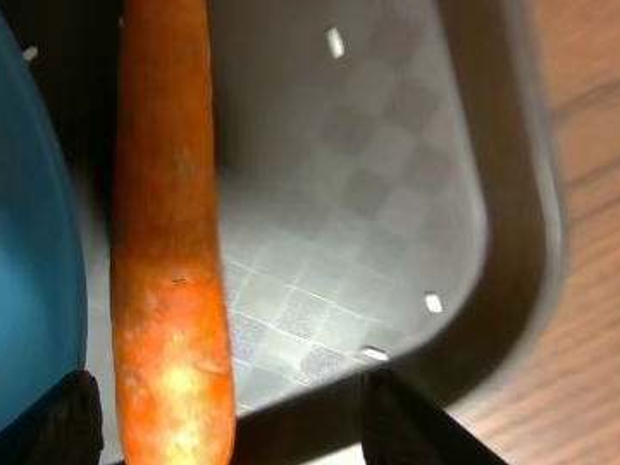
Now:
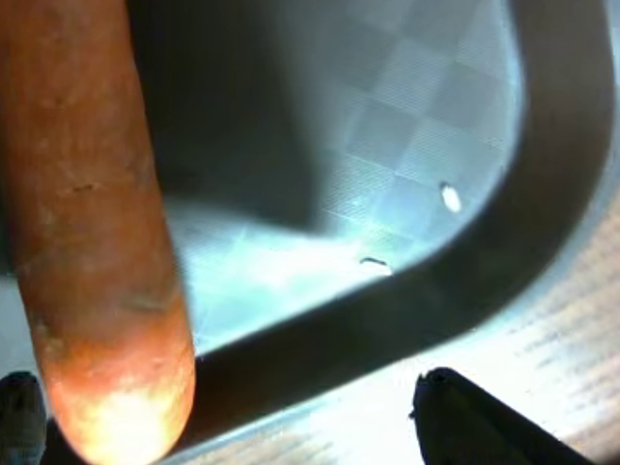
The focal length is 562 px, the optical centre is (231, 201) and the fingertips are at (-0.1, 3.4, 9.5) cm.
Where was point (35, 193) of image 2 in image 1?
[144, 281]
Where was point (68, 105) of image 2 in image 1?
[175, 223]
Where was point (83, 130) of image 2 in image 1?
[183, 239]
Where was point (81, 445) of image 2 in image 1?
out of view
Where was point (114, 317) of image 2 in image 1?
[188, 375]
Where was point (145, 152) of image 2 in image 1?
[217, 258]
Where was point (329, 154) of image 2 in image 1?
[343, 264]
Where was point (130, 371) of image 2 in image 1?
[194, 418]
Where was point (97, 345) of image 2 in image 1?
[173, 396]
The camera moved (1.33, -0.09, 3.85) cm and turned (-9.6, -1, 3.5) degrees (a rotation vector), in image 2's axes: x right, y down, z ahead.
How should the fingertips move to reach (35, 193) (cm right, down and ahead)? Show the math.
Same point in image 1: (144, 281)
Lens distortion: small
With the camera's turn undone = (144, 281) rotated by (9.6, 1, -3.5) degrees = (157, 191)
Parallax in x = 157 - 35 = 122 px
Pixels from centre = 157 - 231 = -74 px
Depth = (focal length * move right - pixels from centre * move ahead) / parallax = (562 * 1.33 - (-74) * 3.85) / 122 = (747.46 - (-284.9)) / 122 = 1032.36 / 122 = 8.5 cm
Right of the camera = (x - centre x) * depth / focal length = (35 - 231) * 8.5 / 562 = -3.0 cm
Down from the camera = (y - centre y) * depth / focal length = (193 - 201) * 8.5 / 562 = -0.1 cm
Offset = (right, down, depth) - fingertips = (-3.0, -0.1, 8.5) - (-0.1, 3.4, 9.5) = (-2.9, -3.5, -1.0) cm
If I closed now, would that point be between the fingertips? no
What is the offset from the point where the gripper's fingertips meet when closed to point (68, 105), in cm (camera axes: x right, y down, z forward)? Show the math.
Same point in image 1: (175, 223)
Lens distortion: small
With the camera's turn undone = (175, 223) rotated by (9.6, 1, -3.5) degrees = (183, 132)
Parallax in x = 183 - 68 = 115 px
Pixels from centre = 183 - 231 = -48 px
Depth = (focal length * move right - pixels from centre * move ahead) / parallax = (562 * 1.33 - (-48) * 3.85) / 115 = (747.46 - (-184.8)) / 115 = 932.26 / 115 = 8.1 cm
Right of the camera = (x - centre x) * depth / focal length = (68 - 231) * 8.1 / 562 = -2.3 cm
Down from the camera = (y - centre y) * depth / focal length = (105 - 201) * 8.1 / 562 = -1.4 cm
Offset = (right, down, depth) - fingertips = (-2.3, -1.4, 8.1) - (-0.1, 3.4, 9.5) = (-2.2, -4.8, -1.4) cm
If I closed now, would that point be between the fingertips? no
